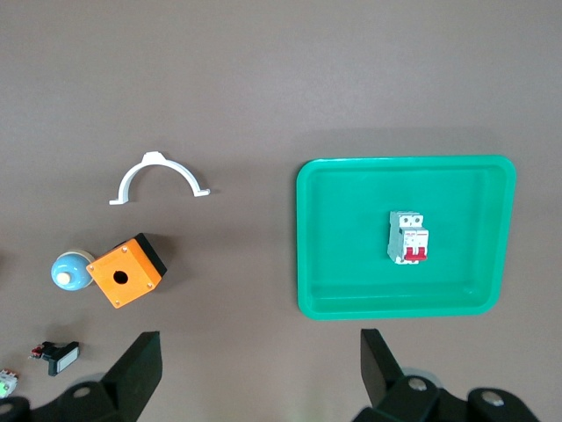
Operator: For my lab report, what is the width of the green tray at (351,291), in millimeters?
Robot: 334 millimeters
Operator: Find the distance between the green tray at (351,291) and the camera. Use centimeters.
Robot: 57.6 centimeters
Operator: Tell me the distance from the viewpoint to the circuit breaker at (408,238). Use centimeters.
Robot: 48.8 centimeters
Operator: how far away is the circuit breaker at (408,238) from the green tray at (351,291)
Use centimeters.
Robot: 14.5 centimeters
